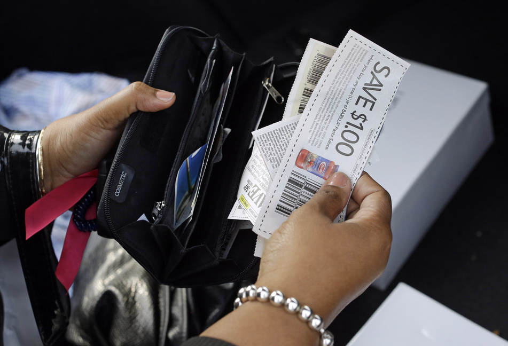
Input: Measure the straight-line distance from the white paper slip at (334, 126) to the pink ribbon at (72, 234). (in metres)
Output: 0.218 m
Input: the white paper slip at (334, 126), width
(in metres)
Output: 0.050 m
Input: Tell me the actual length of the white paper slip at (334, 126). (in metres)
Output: 0.142 m
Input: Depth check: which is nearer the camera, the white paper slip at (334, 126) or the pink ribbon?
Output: the white paper slip
